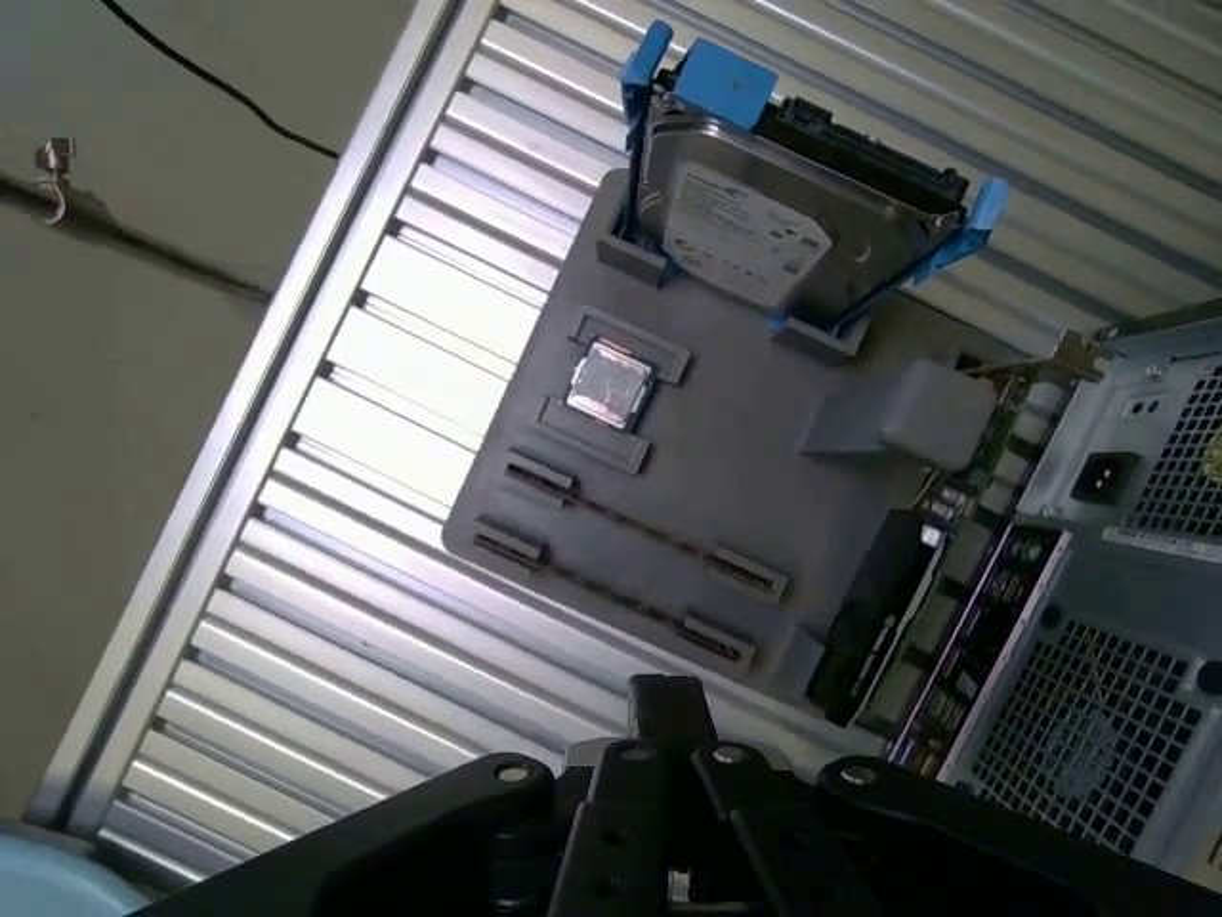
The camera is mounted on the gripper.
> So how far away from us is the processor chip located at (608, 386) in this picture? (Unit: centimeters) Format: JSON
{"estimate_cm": 35.6}
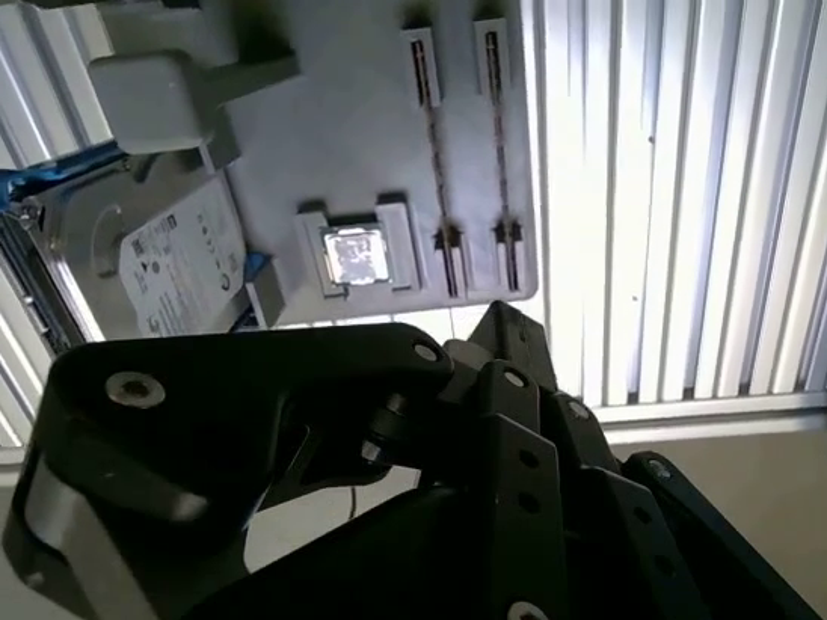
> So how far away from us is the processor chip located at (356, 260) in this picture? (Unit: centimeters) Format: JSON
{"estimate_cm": 34.9}
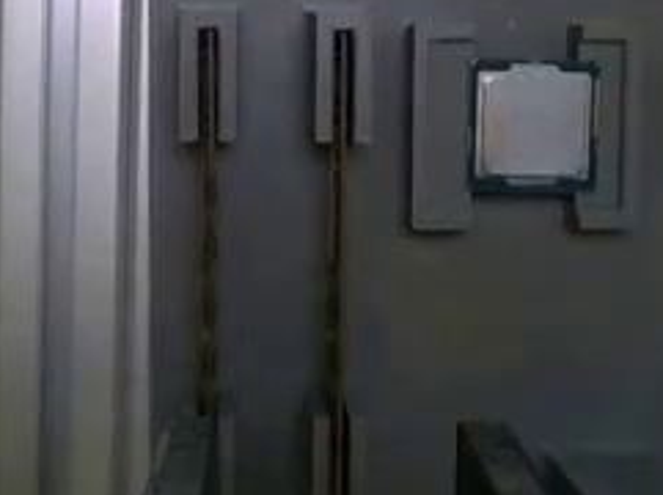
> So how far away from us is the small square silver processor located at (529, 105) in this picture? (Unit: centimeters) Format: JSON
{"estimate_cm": 29.9}
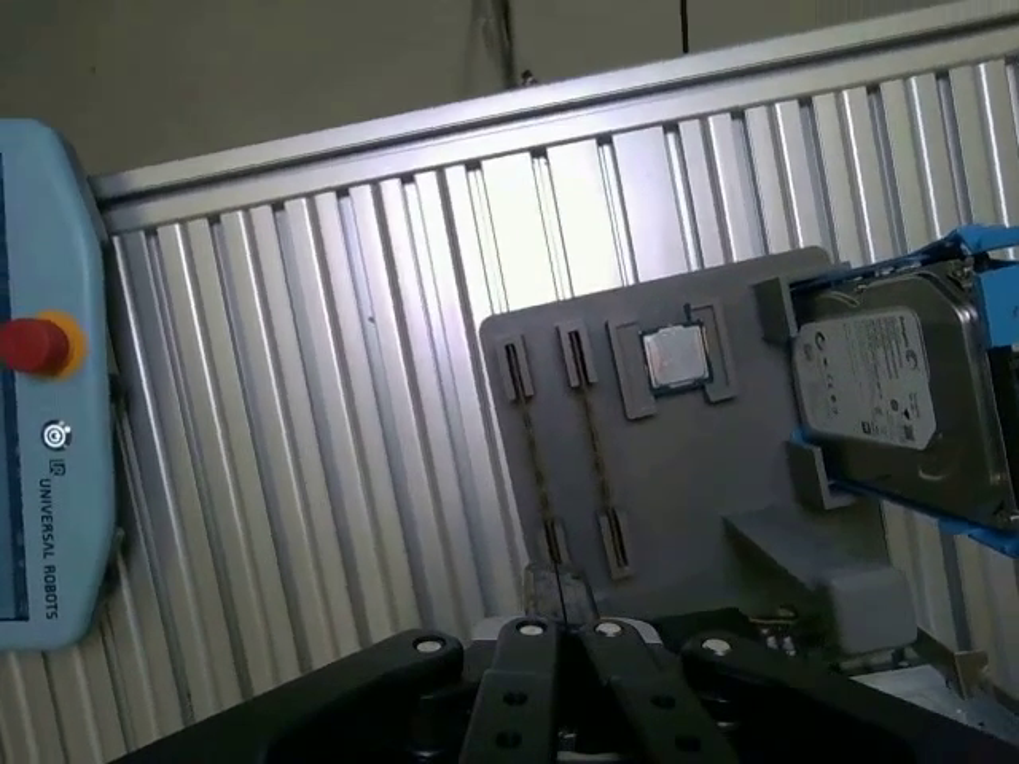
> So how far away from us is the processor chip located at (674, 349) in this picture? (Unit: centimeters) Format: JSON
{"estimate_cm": 35.1}
